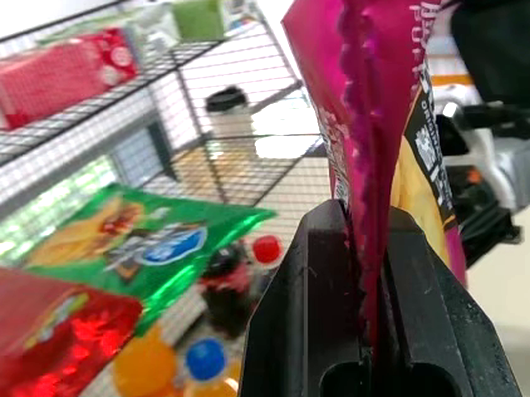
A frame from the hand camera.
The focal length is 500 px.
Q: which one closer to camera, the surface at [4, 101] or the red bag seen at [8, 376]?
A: the red bag seen at [8, 376]
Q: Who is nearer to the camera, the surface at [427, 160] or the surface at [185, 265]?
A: the surface at [427, 160]
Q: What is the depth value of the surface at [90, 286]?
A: 32.3 cm
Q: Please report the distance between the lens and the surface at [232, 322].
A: 56.7 cm
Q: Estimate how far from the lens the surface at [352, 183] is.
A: 6.8 cm
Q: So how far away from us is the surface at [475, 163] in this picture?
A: 35.3 cm
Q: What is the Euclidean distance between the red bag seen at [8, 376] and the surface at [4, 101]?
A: 17.9 cm
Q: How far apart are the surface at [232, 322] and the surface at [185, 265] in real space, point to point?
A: 23.4 cm
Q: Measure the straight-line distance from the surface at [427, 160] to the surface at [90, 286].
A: 25.6 cm
